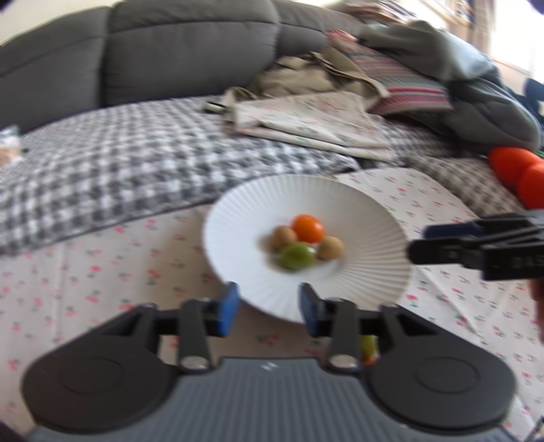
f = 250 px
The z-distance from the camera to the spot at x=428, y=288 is 0.244m.
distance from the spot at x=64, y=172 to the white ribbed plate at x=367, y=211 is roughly 0.415m
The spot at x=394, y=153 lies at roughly 0.466m from the camera.
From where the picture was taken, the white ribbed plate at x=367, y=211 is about 0.293m away.
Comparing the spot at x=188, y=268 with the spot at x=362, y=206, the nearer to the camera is the spot at x=188, y=268.
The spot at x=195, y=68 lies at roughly 0.624m from the camera.
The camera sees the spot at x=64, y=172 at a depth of 0.266m.
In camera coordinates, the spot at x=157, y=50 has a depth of 0.570m.
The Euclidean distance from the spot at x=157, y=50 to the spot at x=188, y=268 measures 0.709m.
